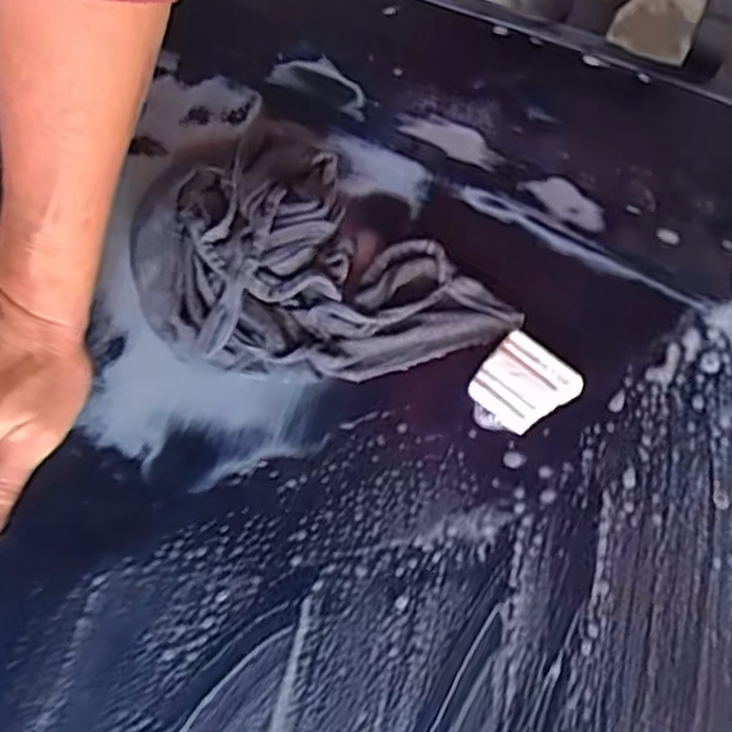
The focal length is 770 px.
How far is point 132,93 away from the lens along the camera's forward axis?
14.47 inches

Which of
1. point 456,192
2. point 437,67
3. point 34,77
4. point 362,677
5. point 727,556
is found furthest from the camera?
point 437,67

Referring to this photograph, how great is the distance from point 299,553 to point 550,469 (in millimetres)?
153

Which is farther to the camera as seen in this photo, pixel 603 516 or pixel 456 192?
pixel 456 192

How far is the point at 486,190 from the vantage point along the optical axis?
1.686ft

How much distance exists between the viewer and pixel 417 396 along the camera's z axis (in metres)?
0.457

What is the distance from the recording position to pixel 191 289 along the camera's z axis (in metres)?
0.432

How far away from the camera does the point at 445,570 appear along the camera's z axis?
1.394 ft

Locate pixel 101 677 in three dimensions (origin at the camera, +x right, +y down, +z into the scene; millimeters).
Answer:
(-137, 162, 397)

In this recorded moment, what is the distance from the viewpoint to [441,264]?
18.72 inches

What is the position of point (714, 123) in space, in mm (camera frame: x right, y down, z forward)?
(358, -249, 787)

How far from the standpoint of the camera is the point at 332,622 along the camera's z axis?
41.2cm

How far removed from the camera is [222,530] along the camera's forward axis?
0.423m

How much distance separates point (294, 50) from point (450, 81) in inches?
4.49

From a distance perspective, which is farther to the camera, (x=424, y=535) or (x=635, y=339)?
(x=635, y=339)

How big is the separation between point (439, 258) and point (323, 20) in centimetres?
21.6

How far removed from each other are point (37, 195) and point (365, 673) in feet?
0.967

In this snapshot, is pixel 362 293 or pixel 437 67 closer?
pixel 362 293

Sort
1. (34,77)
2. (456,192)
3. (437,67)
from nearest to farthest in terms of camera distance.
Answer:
(34,77), (456,192), (437,67)

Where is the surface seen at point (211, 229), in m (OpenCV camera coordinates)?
(-0.087, -0.076, 0.429)

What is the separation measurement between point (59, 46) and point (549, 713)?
0.406 metres

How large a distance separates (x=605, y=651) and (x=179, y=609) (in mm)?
233

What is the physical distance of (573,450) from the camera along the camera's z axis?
1.493ft
